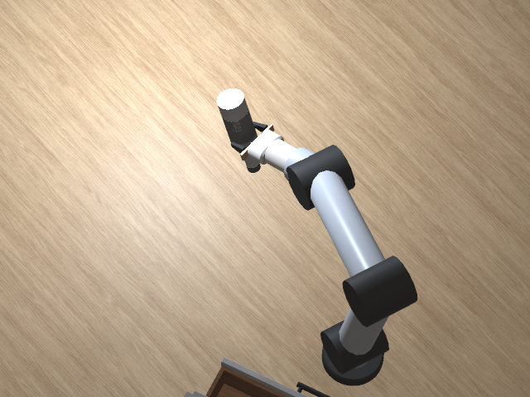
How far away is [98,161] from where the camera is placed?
4.725m

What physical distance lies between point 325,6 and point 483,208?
0.634 meters

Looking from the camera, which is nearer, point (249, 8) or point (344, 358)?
point (344, 358)

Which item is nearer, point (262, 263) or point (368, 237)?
point (368, 237)

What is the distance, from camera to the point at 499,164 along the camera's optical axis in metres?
4.736

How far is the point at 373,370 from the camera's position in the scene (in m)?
4.473

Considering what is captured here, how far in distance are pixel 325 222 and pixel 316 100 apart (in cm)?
61.4

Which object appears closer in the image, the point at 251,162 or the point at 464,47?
the point at 251,162

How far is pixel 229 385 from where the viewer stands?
4.153 m

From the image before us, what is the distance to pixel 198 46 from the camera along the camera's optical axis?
4.861m

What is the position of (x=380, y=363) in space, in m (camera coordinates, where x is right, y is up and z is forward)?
(0.249, -0.357, 4.482)

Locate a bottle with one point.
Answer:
(238, 121)

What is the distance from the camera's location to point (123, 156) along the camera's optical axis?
4.732 meters

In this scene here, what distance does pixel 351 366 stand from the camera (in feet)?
14.449

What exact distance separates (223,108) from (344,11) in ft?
2.019

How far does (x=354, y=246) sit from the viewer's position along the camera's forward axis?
4133mm

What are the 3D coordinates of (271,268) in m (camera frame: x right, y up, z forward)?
(0.014, -0.156, 4.614)

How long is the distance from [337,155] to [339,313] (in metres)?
0.403
